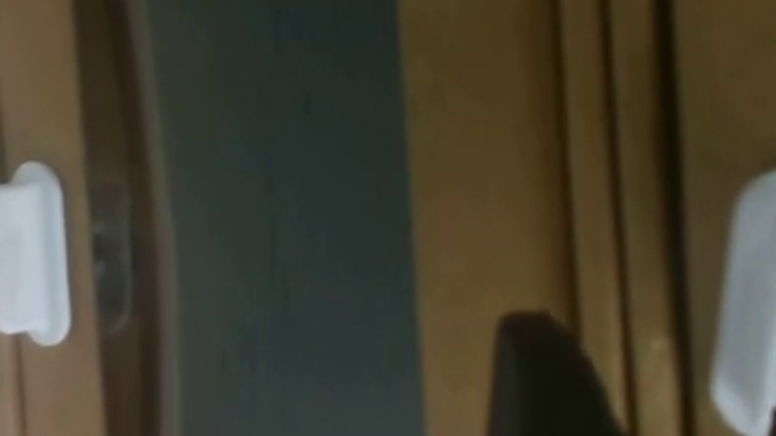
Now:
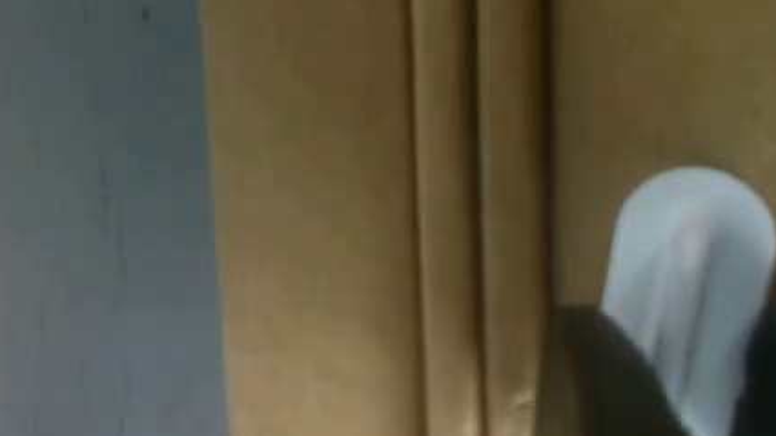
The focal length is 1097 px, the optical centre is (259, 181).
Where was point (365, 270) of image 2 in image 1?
[517, 249]
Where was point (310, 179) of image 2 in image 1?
[475, 181]
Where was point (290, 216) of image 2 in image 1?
[459, 209]
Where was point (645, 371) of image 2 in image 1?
on the gripper
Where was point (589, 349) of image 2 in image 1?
on the gripper
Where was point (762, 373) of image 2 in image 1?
on the gripper
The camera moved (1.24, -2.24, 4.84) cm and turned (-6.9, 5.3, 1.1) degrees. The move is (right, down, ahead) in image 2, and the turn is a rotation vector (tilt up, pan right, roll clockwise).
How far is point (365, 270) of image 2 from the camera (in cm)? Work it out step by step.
Match in image 1: (517, 249)
Lens distortion: small
Corrected for the turn = (517, 249) rotated by (6.9, -5.3, -1.1) degrees = (412, 113)
Parallax in y = 113 − 270 = -157 px
Pixels from centre = 113 − 181 = -68 px
Depth = (focal length × move down − pixels from centre × move ahead) ÷ parallax = (1097 × (-2.24) − (-68) × 4.84) ÷ (-157) = (-2457.28 − (-329.12)) ÷ (-157) = -2128.16 ÷ (-157) = 13.6 cm
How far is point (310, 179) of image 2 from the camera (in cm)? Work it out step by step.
Match in image 1: (475, 181)
Lens distortion: small
Corrected for the turn = (475, 181) rotated by (6.9, -5.3, -1.1) degrees = (371, 46)
Parallax in y = 46 − 179 = -133 px
Pixels from centre = 46 − 181 = -135 px
Depth = (focal length × move down − pixels from centre × move ahead) ÷ parallax = (1097 × (-2.24) − (-135) × 4.84) ÷ (-133) = (-2457.28 − (-653.4)) ÷ (-133) = -1803.88 ÷ (-133) = 13.6 cm
